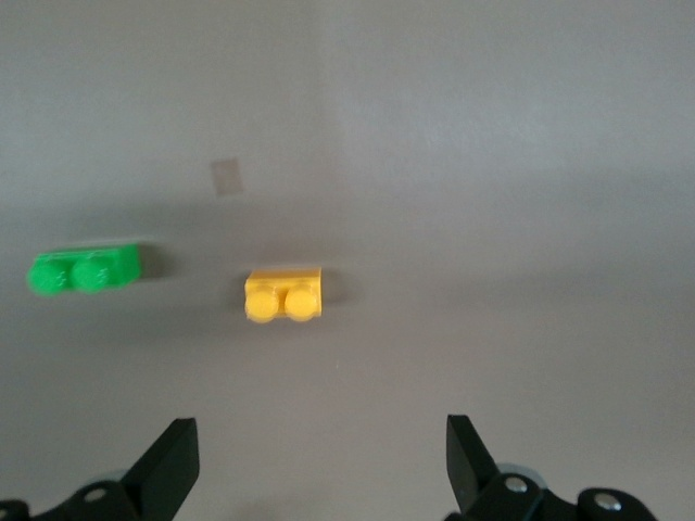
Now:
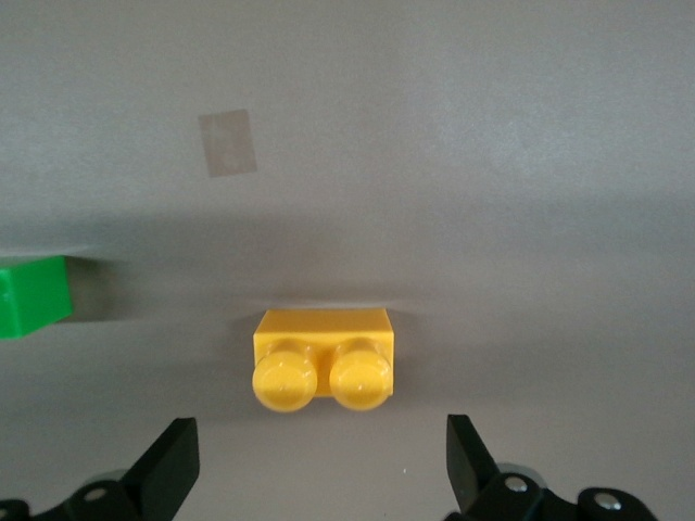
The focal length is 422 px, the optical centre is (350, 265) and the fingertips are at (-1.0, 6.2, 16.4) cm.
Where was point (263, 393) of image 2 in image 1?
[250, 313]
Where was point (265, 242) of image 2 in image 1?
[250, 231]
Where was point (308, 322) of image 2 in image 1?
[275, 275]
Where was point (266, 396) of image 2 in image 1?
[252, 315]
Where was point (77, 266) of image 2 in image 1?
[144, 249]
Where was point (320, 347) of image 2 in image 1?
[281, 289]
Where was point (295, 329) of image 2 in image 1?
[267, 279]
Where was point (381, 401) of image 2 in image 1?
[312, 316]
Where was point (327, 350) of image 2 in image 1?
[285, 290]
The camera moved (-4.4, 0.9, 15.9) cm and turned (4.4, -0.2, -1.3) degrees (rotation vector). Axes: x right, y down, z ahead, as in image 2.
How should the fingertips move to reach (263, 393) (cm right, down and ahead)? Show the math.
Same point in image 1: (250, 313)
Lens distortion: small
With the camera's turn undone = (250, 313) rotated by (-4.4, 0.2, 1.3) degrees = (249, 344)
Parallax in y = 344 - 393 = -49 px
Pixels from centre = 344 - 265 = 79 px
Depth = (focal length * move down - pixels from centre * move ahead) / parallax = (422 * 0.9 - 79 * 15.9) / (-49) = (379.8 - 1256.1) / (-49) = -876.3 / (-49) = 17.9 cm
Right of the camera = (x - centre x) * depth / focal length = (263 - 350) * 17.9 / 422 = -3.7 cm
Down from the camera = (y - centre y) * depth / focal length = (393 - 265) * 17.9 / 422 = 5.4 cm
Offset = (right, down, depth) - fingertips = (-3.7, 5.4, 17.9) - (-1.0, 6.2, 16.4) = (-2.7, -0.8, 1.5) cm
Between the fingers? no
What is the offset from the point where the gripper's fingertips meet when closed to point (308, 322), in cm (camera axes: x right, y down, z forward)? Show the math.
Same point in image 1: (275, 275)
Lens distortion: small, but there's too little parallax to triangulate reliably
Depth by eye: about 20.2 cm
Right of the camera = (x - centre x) * depth / focal length = (308 - 350) * 20.2 / 422 = -2.0 cm
Down from the camera = (y - centre y) * depth / focal length = (322 - 265) * 20.2 / 422 = 2.7 cm
Offset = (right, down, depth) - fingertips = (-2.0, 2.7, 20.2) - (-1.0, 6.2, 16.4) = (-1.0, -3.5, 3.8) cm
Between the fingers? no
